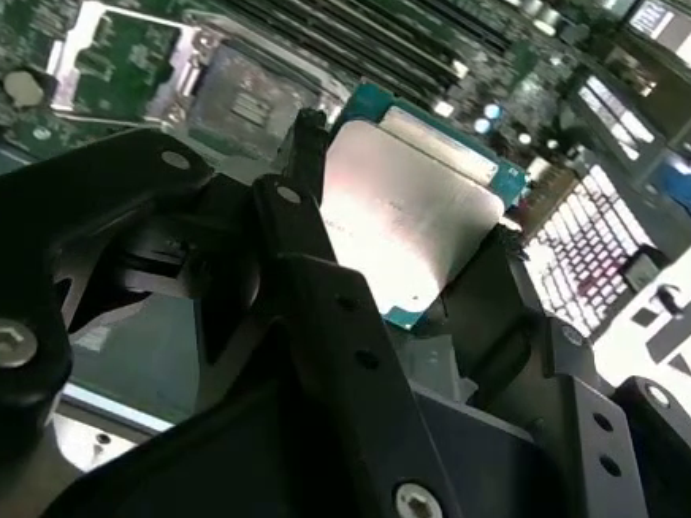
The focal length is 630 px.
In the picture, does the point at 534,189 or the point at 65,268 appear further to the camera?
the point at 534,189

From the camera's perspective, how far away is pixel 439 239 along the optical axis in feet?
0.485

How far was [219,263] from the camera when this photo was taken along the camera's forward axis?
0.349ft

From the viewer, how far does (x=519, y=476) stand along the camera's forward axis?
0.082 meters

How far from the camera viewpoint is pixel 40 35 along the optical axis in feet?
1.075

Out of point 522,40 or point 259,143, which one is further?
point 259,143

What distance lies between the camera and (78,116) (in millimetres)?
345

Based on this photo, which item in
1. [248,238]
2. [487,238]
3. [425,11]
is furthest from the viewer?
[425,11]

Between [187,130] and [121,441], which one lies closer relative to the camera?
[121,441]

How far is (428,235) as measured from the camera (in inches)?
5.80

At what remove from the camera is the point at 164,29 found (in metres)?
0.323

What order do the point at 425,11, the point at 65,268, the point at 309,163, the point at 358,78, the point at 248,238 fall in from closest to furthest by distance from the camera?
1. the point at 65,268
2. the point at 248,238
3. the point at 309,163
4. the point at 425,11
5. the point at 358,78

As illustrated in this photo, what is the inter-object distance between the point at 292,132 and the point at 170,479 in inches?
3.57

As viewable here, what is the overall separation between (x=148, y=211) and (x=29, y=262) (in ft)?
0.083

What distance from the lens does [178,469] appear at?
0.205 ft

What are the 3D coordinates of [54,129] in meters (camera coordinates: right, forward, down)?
(-0.166, 0.357, -0.074)

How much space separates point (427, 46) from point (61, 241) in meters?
0.274

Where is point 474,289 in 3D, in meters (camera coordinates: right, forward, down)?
(0.030, 0.146, 0.007)

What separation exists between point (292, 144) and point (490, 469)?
0.078 metres

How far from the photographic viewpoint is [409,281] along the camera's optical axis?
155 millimetres

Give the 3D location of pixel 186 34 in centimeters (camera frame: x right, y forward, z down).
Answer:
(-8.0, 31.3, -11.3)

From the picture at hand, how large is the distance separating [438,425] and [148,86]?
1.006ft
